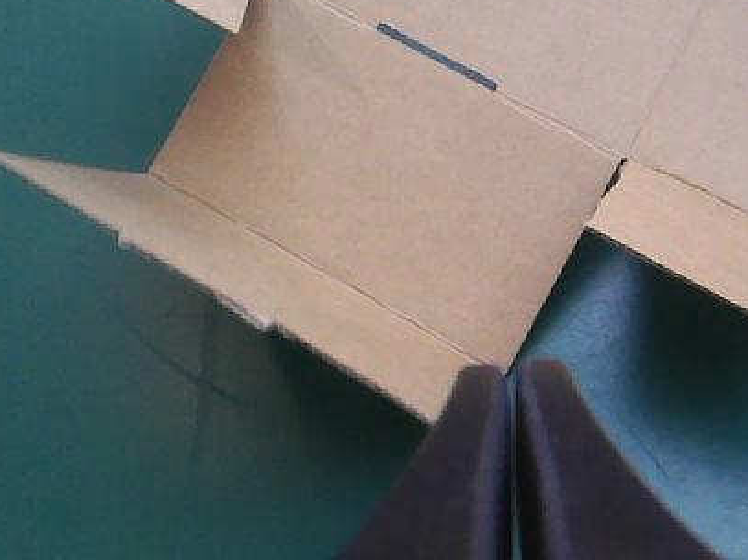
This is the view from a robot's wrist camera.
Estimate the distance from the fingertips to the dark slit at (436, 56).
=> 28.3 centimeters
